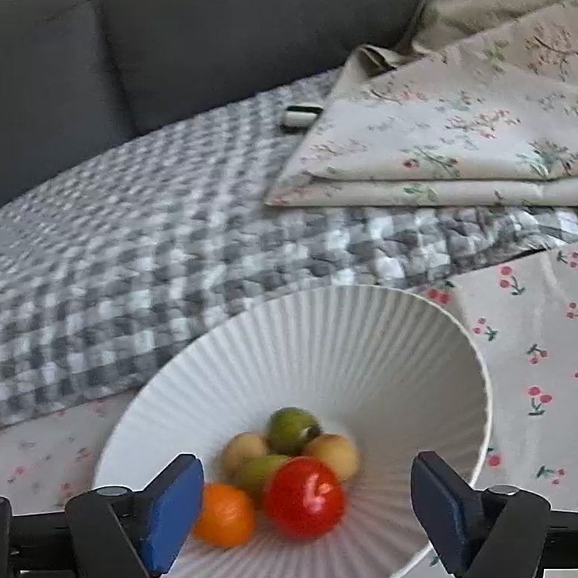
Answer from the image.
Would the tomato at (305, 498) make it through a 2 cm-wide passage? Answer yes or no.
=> No.
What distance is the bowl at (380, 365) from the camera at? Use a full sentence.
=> Along the camera's viewing axis, the bowl at (380, 365) is 30.7 cm out.
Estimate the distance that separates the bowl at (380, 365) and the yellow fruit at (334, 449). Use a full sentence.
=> A straight line from the bowl at (380, 365) to the yellow fruit at (334, 449) would be 6.0 cm long.
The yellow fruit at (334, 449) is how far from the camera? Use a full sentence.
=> The distance from the camera to the yellow fruit at (334, 449) is 27.0 cm.
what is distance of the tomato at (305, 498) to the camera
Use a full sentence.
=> The tomato at (305, 498) lies at roughly 24.2 cm from the camera.
